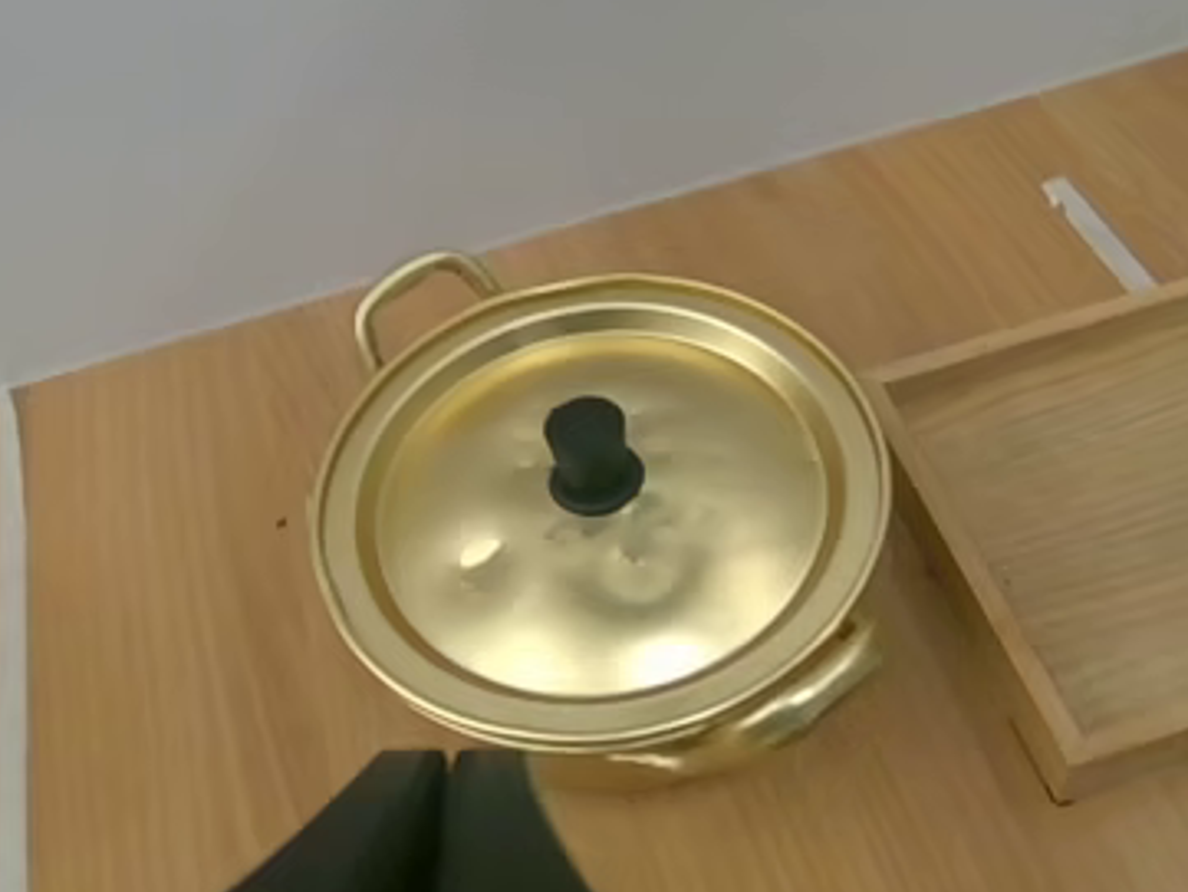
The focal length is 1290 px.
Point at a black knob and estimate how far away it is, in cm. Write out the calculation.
Location: (590, 459)
Edge pixels: (590, 395), (598, 514)
Size in pixels = √((598 − 590)² + (514 − 395)²) = 119 px
True size ≈ 3.4 cm
Distance from the camera = focal length × true size ÷ size in pixels = 1290 × 3.4 ÷ 119 = 36.9 cm
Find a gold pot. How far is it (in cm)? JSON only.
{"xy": [603, 521], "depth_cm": 36.2}
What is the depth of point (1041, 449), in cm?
44.1
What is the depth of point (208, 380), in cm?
52.9
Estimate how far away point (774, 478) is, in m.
0.371
